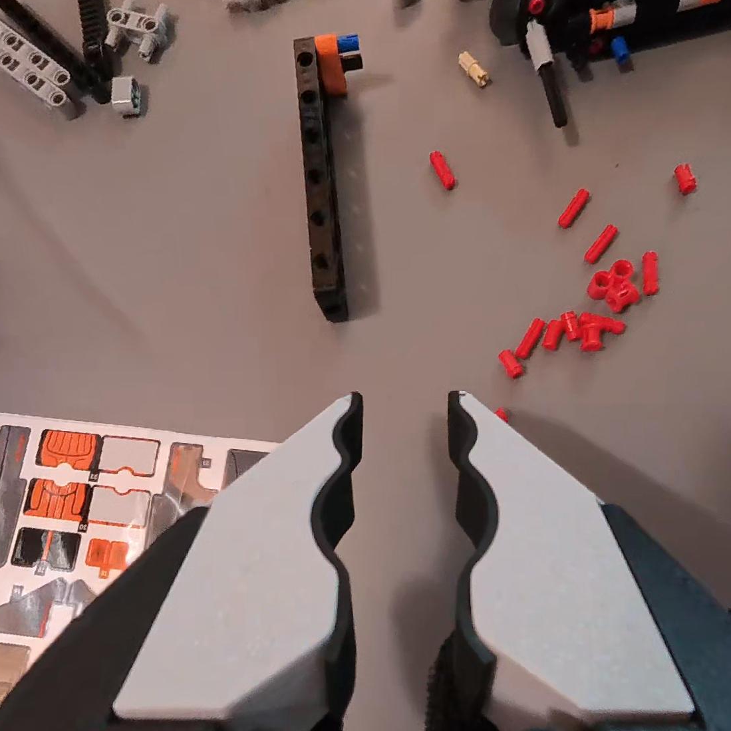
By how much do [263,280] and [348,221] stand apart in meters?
0.040

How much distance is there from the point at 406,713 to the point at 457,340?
13.1 cm

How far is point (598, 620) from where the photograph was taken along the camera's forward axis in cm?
6.6

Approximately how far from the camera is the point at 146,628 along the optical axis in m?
0.070

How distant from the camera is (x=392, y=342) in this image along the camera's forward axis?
0.204 m

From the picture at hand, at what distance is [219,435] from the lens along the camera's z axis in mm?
202

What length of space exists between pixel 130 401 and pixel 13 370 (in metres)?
0.050

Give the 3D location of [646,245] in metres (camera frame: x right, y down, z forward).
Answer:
(0.105, -0.043, 0.202)

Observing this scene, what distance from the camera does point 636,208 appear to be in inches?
8.15

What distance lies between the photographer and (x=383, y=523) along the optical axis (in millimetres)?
182

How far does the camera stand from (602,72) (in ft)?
0.748

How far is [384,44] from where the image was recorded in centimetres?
24.8

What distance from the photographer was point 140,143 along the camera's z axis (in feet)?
0.820

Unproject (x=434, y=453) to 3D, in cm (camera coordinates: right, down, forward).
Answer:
(2.5, 3.2, 18.8)

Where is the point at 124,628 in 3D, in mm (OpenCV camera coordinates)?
(-32, 36, 70)
